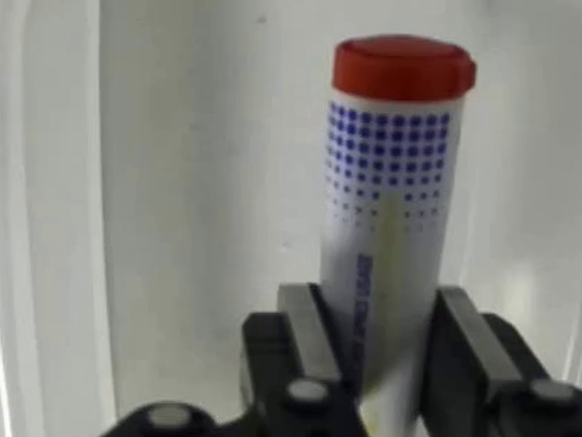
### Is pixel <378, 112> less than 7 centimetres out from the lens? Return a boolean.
False

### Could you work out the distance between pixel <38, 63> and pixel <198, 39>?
3.5 centimetres

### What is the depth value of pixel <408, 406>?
17.1 centimetres

